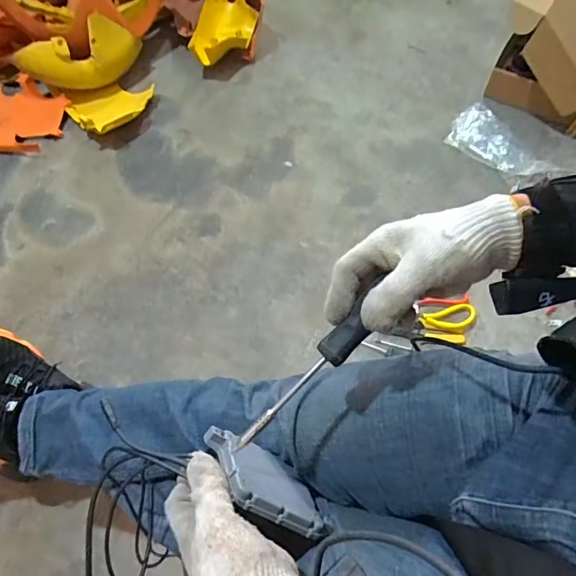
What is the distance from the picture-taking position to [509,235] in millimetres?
377

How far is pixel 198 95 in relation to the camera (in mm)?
1242

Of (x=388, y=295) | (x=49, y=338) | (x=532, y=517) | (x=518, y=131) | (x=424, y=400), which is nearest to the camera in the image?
(x=532, y=517)

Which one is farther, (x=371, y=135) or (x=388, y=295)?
(x=371, y=135)

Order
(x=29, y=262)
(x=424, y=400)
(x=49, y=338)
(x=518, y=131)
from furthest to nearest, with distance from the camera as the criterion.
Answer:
(x=518, y=131)
(x=29, y=262)
(x=49, y=338)
(x=424, y=400)

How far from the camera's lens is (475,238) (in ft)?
1.222

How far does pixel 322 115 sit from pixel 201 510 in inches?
41.55

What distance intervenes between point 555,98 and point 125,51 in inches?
43.35

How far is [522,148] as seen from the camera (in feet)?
3.683

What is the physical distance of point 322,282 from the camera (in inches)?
40.05

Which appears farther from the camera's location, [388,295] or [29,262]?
[29,262]

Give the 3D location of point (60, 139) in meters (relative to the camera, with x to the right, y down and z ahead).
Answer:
(-0.588, -0.385, 1.175)

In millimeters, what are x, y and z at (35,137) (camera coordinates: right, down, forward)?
(-642, -384, 1153)

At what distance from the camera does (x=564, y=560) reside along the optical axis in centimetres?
28.8

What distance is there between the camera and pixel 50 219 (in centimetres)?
107.8

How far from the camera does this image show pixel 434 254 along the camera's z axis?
1.215 ft

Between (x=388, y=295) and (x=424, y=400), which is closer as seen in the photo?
(x=388, y=295)

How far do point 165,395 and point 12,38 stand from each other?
108.4cm

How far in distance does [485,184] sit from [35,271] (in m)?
1.053

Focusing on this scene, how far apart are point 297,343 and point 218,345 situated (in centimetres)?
16.2

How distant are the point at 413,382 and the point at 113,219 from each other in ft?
2.806

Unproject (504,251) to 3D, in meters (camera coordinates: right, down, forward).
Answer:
(0.177, -0.030, 0.387)

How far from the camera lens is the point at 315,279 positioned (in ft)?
3.330
